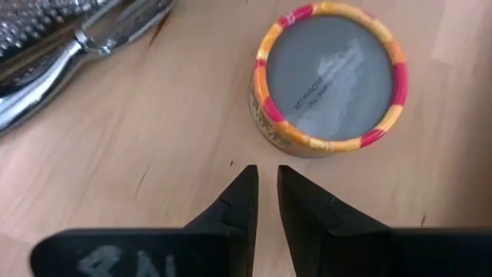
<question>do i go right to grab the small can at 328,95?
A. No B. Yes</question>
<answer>B</answer>
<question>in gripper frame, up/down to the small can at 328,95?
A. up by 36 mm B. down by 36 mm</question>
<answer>A</answer>
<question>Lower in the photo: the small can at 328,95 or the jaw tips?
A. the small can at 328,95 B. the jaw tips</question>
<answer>B</answer>
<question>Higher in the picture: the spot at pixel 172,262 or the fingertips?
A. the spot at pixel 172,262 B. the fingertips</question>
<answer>B</answer>
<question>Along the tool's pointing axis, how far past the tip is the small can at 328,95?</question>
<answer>6 mm</answer>
